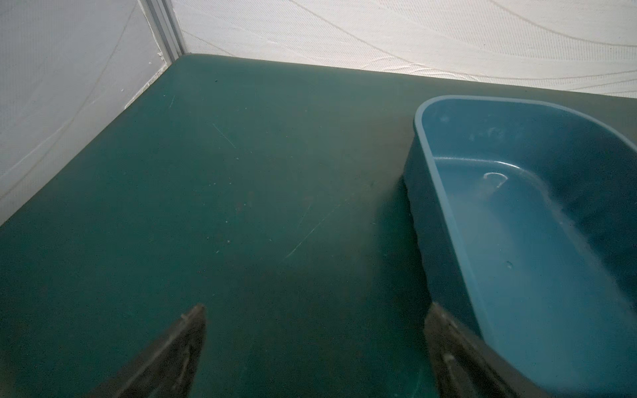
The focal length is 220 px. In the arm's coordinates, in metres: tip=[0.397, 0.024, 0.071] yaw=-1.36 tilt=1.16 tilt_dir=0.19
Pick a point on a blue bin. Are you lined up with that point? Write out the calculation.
Blue bin: pixel (521, 174)
Going straight down, the gripper lands at: (313, 342)
Gap right in the image: about 0.213 m
Gap up in the image: about 0.135 m
Image right, in the arm's axes = (cos(yaw), sin(yaw)) = (cos(-1.36), sin(-1.36)) = (0.209, -0.978)
Image up, in the arm's axes = (-sin(yaw), cos(yaw)) = (0.978, 0.209)
Move = gap right * image right + gap up * image up = 0.213 * (0.209, -0.978) + 0.135 * (0.978, 0.209) = (0.177, -0.180) m
Goal = tip + move = (0.397, 0.024) + (0.177, -0.180) = (0.574, -0.156) m
Distance to move = sqrt(0.177^2 + (-0.180)^2) = 0.252 m
Lined up (within 0.02 m)? 0.252 >= 0.02, so no
